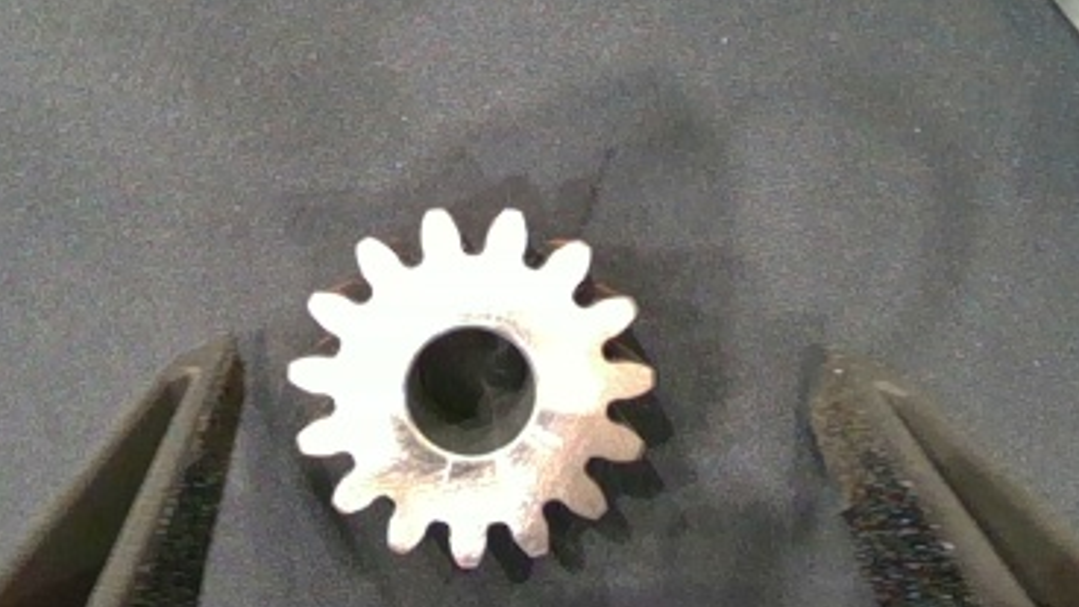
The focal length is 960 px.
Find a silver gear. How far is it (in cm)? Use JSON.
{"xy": [464, 288], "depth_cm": 10.4}
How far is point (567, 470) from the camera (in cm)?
10.8
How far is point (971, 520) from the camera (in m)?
0.094
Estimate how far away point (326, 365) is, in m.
0.106
